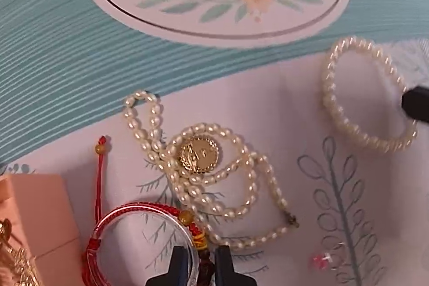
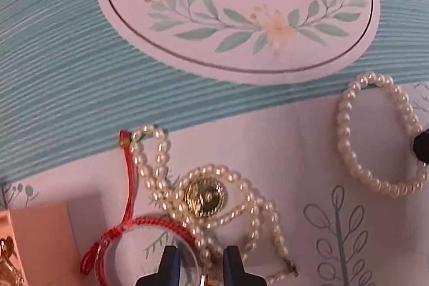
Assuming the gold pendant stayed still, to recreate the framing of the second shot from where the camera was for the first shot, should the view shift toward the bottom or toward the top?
Toward the top
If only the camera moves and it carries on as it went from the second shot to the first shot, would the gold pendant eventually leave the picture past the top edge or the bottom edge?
The top edge
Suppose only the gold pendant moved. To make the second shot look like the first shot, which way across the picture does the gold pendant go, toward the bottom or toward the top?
Toward the top
